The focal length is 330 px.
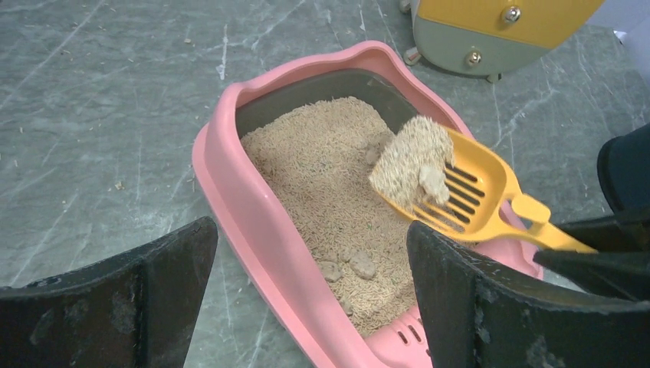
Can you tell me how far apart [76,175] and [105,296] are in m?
0.360

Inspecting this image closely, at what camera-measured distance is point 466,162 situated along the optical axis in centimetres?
31.1

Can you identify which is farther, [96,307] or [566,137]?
[566,137]

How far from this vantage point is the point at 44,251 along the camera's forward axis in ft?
1.053

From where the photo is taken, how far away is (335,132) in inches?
16.90

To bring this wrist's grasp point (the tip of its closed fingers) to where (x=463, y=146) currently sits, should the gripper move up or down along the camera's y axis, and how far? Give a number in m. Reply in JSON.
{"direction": "up", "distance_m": 0.054}

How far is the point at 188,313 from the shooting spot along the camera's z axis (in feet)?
0.387

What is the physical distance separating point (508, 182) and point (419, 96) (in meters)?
0.157

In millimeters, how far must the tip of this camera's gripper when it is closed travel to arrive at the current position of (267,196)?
122

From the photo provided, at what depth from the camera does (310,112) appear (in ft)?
1.398

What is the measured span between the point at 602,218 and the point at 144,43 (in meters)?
0.540

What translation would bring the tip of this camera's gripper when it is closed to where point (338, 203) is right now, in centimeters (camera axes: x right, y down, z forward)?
(2.3, 0.3, 24.8)

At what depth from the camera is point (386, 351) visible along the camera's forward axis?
281 millimetres

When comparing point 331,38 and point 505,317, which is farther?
point 331,38

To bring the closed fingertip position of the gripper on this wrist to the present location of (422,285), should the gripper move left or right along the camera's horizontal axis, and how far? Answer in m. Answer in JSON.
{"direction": "right", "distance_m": 0.043}

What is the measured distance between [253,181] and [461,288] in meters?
0.205

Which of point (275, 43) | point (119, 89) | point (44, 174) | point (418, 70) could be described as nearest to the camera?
point (44, 174)

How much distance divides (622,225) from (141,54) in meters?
0.539

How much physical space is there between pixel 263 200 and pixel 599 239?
26.0cm

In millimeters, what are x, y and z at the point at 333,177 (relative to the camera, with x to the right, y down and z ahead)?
(11, -11, 408)

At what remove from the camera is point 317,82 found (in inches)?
15.53

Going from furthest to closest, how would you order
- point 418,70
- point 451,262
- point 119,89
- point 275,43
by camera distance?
point 418,70 → point 275,43 → point 119,89 → point 451,262

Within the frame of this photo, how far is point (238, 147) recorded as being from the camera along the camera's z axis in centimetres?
28.2

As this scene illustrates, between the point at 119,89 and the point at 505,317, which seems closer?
the point at 505,317

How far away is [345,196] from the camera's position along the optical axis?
0.402m

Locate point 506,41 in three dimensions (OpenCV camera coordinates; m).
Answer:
(0.260, -0.207, 0.467)

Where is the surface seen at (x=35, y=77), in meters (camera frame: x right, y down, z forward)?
(-0.345, -0.131, 0.392)
